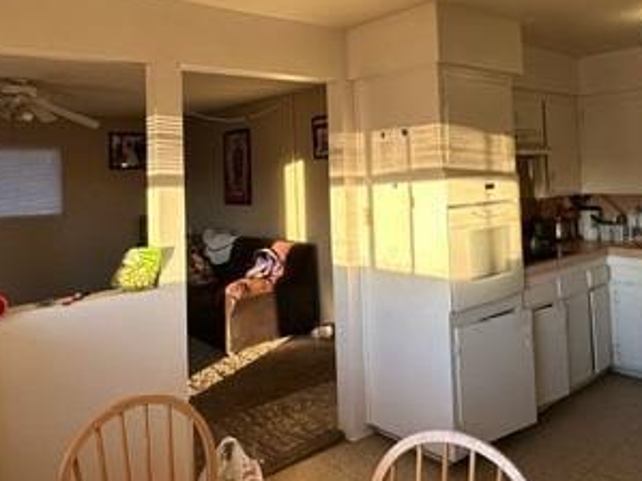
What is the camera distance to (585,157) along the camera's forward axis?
13.6 feet

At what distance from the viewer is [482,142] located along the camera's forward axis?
9.56ft

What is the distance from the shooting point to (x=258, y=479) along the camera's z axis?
248cm

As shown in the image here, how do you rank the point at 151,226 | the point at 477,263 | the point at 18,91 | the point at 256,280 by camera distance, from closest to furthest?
the point at 151,226, the point at 477,263, the point at 18,91, the point at 256,280

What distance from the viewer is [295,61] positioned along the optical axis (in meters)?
2.82

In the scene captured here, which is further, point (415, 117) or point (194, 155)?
point (194, 155)

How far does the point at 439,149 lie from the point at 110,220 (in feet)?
15.2

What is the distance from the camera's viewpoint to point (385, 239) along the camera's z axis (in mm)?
3085

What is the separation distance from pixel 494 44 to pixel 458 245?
113cm

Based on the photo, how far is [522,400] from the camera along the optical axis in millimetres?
3182

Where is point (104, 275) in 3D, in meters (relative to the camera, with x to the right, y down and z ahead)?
(-2.44, 0.32, 6.31)

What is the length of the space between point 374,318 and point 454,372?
1.86ft

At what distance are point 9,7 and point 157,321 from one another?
4.64 ft

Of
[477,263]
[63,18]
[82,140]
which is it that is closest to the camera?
[63,18]

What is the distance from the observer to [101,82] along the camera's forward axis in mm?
4117

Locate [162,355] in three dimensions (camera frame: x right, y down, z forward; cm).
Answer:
(-69, 47, 250)

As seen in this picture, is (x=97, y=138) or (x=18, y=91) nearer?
(x=18, y=91)

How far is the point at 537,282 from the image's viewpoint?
332cm

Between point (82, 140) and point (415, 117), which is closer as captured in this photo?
point (415, 117)

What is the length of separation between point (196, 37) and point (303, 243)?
120 inches

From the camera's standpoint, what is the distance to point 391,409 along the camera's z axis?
319cm

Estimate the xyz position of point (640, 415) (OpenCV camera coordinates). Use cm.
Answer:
(191, 99, 343)

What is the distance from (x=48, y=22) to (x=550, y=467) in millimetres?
3131
